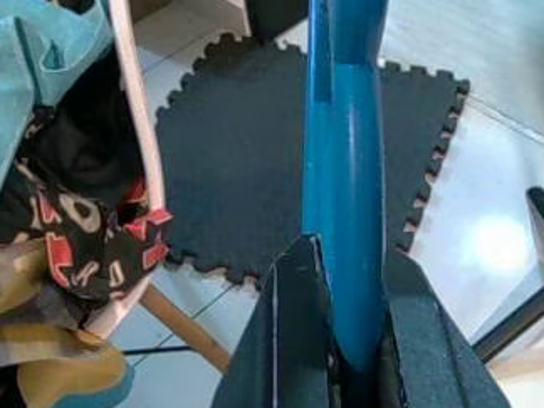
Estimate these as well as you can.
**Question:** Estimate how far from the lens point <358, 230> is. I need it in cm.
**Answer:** 7.8

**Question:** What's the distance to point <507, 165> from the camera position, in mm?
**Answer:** 1135

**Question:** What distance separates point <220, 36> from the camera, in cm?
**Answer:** 150.1

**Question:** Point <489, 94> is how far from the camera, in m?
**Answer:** 1.238

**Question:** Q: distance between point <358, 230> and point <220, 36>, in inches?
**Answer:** 58.2

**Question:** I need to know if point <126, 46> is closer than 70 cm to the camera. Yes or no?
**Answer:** Yes.

